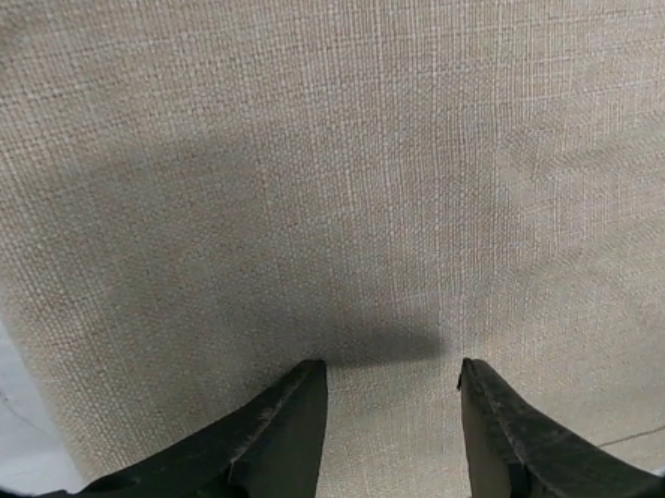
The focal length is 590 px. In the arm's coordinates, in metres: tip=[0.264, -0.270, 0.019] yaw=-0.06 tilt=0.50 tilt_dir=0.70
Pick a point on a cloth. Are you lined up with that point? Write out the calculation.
Cloth: at (586, 165)
Going straight down, the gripper lands at: (387, 357)
Gap right in the picture ≈ 0.052 m
Gap up in the picture ≈ 0.045 m
Picture right, in the arm's axes = (cos(yaw), sin(yaw)) = (cos(-0.06), sin(-0.06)) = (0.998, -0.060)
Picture up, in the arm's axes = (-sin(yaw), cos(yaw)) = (0.060, 0.998)
Move = gap right × picture right + gap up × picture up = 0.052 × (0.998, -0.060) + 0.045 × (0.060, 0.998) = (0.055, 0.042) m
New position = tip + move = (0.264, -0.270) + (0.055, 0.042) = (0.319, -0.228) m
Distance to move = √(0.055² + 0.042²) = 0.069 m
Lined up (within 0.02 m)? 0.069 ≥ 0.02, so no
